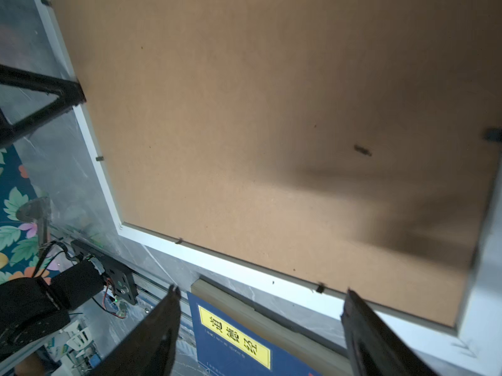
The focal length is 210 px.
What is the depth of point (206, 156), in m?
0.153
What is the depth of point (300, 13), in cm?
9.6
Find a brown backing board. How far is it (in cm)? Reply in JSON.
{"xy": [238, 96], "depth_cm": 12.5}
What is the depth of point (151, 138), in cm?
17.9
